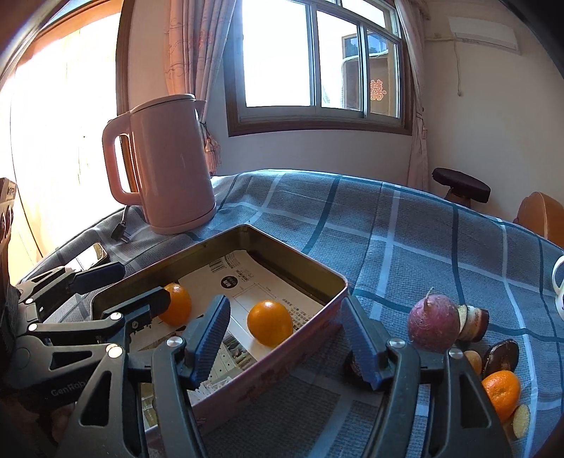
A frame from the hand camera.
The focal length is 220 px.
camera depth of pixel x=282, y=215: 13 in
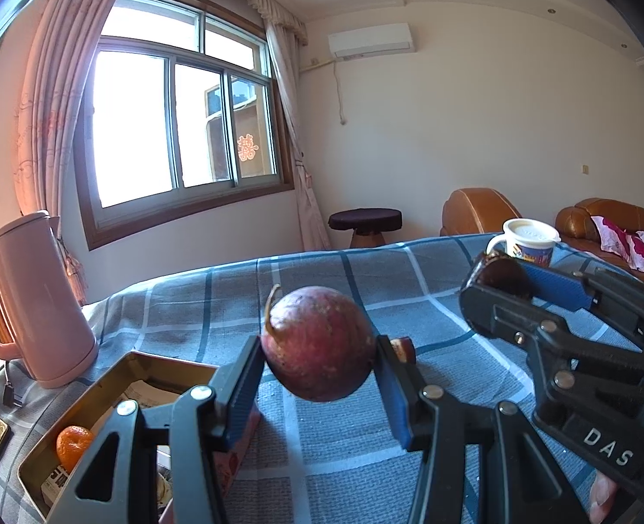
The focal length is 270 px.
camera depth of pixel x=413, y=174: 88 in
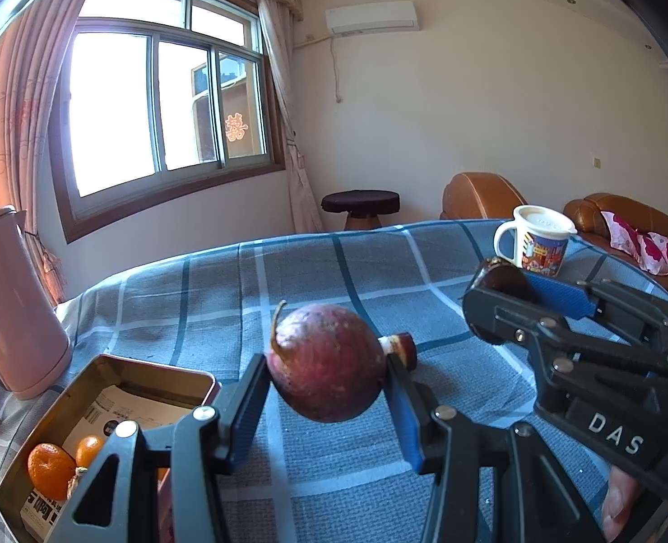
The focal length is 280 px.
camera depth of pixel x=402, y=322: 11 in
